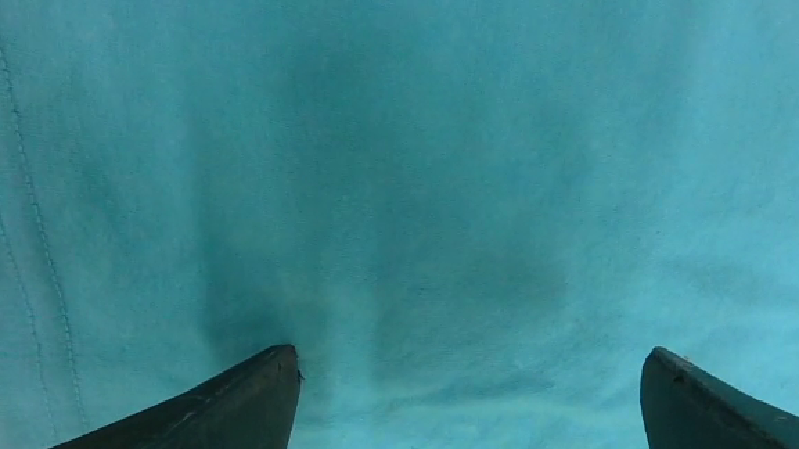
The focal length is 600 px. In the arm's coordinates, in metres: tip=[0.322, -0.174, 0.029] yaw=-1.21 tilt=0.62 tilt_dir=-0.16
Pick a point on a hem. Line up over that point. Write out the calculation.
Hem: pixel (3, 230)
Spot straight below the gripper: (441, 336)
Offset right in the image ≈ -0.094 m
Offset up in the image ≈ 0.039 m
Image right, in the arm's axes = (cos(yaw), sin(yaw)) = (cos(-1.21), sin(-1.21)) = (0.353, -0.936)
Image up, in the arm's axes = (-sin(yaw), cos(yaw)) = (0.936, 0.353)
Move = offset right × image right + offset up × image up = -0.094 × (0.353, -0.936) + 0.039 × (0.936, 0.353) = (0.003, 0.102) m
New position = tip + move = (0.322, -0.174) + (0.003, 0.102) = (0.325, -0.072) m
Length of the move = √(0.003² + 0.102²) = 0.102 m
Already lined up (within 0.02 m)? 0.102 ≥ 0.02, so no
